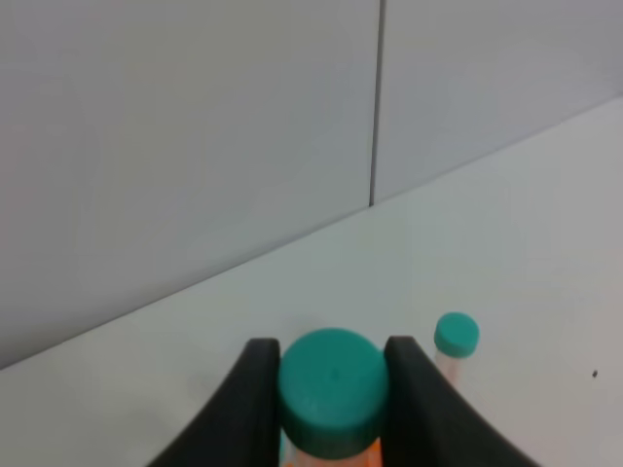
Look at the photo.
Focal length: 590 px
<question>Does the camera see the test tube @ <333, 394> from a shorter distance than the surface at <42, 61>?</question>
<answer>yes</answer>
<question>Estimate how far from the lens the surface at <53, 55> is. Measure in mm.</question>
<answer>That's 309 mm.</answer>
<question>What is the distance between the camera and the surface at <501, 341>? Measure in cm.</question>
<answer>Roughly 41.6 cm from the viewpoint.</answer>
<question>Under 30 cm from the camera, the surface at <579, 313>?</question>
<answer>no</answer>
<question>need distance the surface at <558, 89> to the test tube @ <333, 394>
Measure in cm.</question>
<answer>Somewhere around 58.4 cm.</answer>
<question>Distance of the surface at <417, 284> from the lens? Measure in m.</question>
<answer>0.460 m.</answer>
